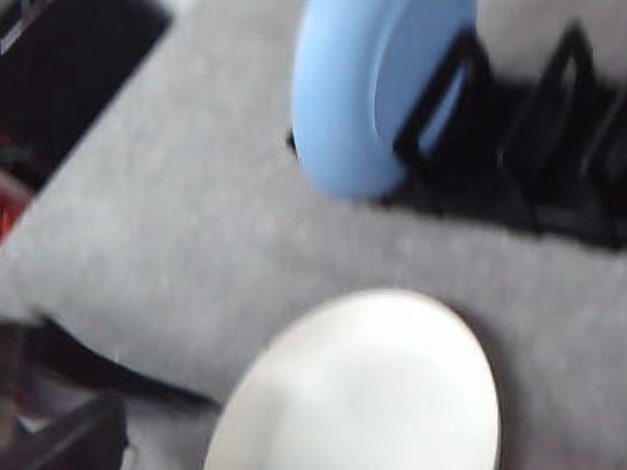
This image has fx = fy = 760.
Q: whether the spot at 115,212 is farther from the viewer than the spot at 143,370
A: Yes.
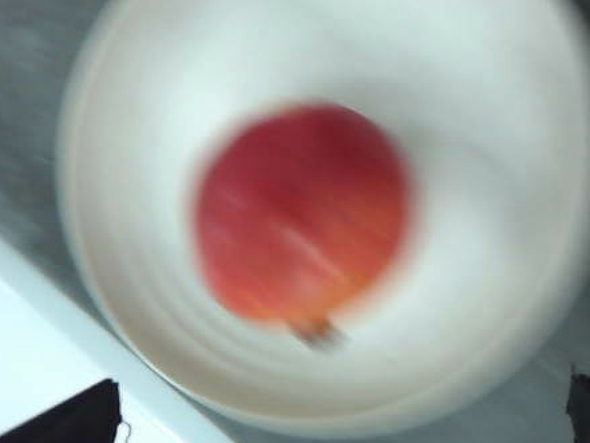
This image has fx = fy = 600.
Q: whether the spot at 84,58 is farther from the viewer than the spot at 558,35
A: Yes.
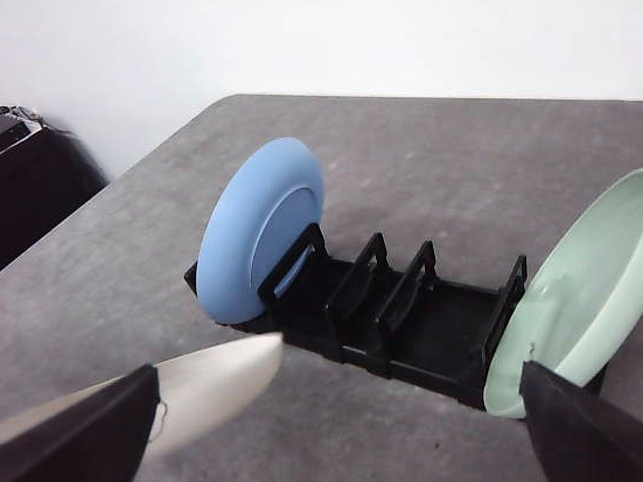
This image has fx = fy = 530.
Q: whether the spot at 37,328 is farther from the viewer than the spot at 215,271
A: Yes.
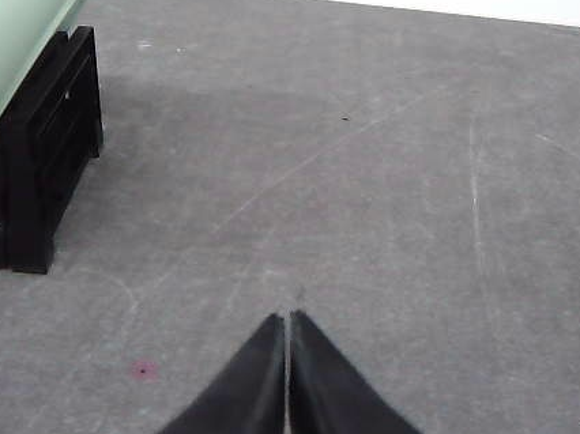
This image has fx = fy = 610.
Q: whether the spot at 309,166 is farther from the viewer than the spot at 292,423
A: Yes.
